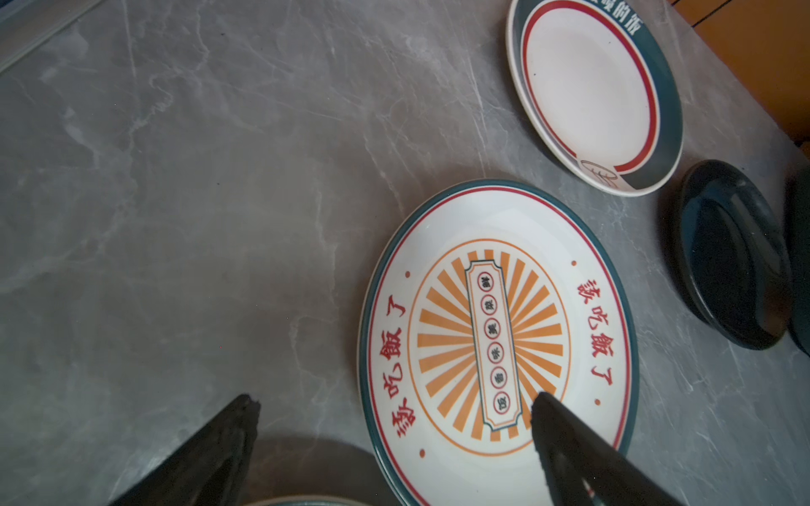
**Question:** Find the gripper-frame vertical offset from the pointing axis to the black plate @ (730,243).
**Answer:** 25 mm down

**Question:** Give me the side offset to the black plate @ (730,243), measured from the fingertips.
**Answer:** 311 mm to the right

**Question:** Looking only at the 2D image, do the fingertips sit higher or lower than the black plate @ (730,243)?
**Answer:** Lower

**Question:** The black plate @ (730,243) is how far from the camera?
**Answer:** Roughly 260 mm

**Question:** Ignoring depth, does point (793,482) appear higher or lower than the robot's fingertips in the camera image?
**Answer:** Lower

